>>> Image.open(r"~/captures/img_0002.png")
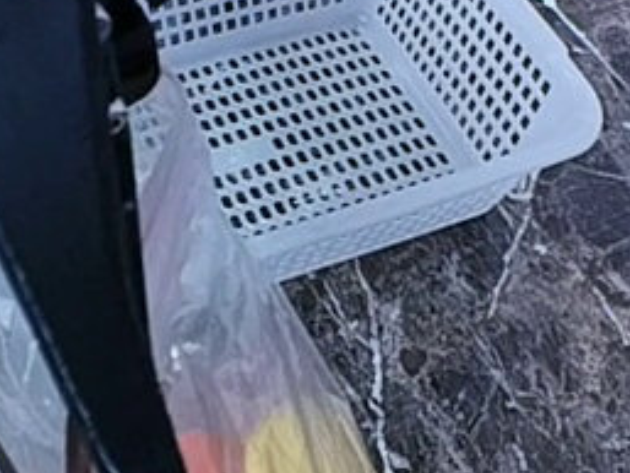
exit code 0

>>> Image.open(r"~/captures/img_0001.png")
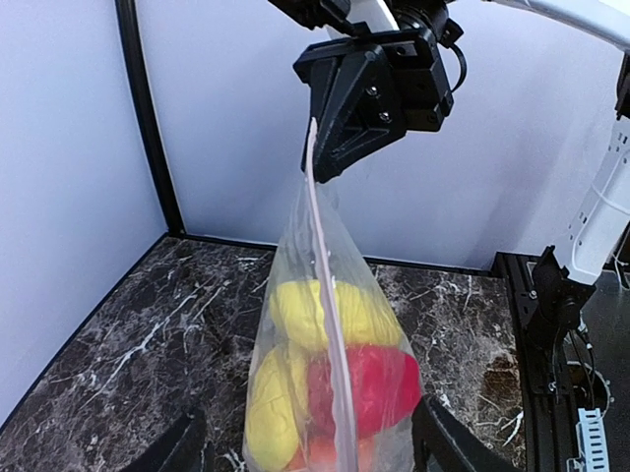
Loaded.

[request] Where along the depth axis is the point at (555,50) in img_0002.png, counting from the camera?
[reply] About 46.2 cm
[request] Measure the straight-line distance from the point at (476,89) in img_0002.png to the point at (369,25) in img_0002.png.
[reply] About 11.7 cm
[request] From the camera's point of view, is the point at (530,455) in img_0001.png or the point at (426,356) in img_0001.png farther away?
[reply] The point at (426,356) in img_0001.png
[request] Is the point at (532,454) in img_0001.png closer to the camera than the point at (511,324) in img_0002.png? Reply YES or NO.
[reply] YES
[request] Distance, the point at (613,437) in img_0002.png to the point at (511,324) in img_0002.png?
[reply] About 8.9 cm
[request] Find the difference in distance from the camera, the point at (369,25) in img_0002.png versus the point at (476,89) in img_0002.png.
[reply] About 7.9 cm
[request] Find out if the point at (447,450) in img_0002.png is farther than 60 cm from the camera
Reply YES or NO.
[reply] NO
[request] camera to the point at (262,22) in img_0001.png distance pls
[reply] About 48.8 cm
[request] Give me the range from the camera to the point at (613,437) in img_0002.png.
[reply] About 44.8 cm
